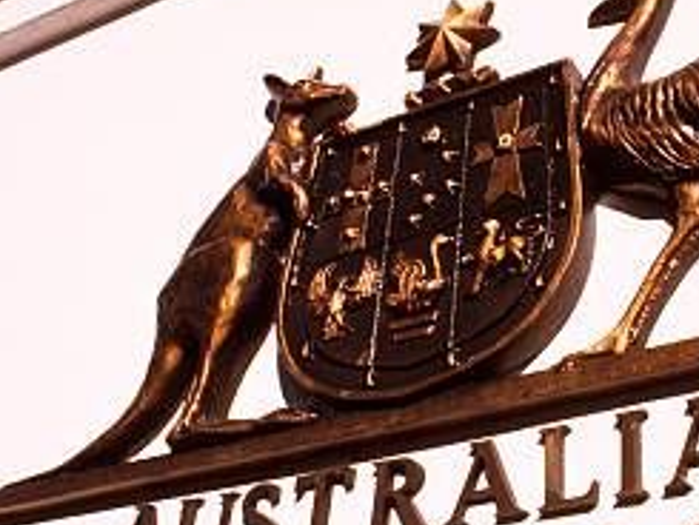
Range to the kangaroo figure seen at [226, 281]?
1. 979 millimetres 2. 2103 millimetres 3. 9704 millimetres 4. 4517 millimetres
2. 2103 millimetres
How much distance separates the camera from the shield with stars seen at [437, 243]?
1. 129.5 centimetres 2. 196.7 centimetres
2. 196.7 centimetres
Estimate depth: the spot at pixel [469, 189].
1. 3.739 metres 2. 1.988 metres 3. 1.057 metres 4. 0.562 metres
2. 1.988 metres
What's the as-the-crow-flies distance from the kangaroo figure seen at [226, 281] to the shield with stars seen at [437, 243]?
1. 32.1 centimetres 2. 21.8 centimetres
1. 32.1 centimetres
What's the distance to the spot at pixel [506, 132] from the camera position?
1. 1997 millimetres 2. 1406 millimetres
1. 1997 millimetres
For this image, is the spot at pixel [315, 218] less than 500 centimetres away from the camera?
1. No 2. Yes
2. Yes
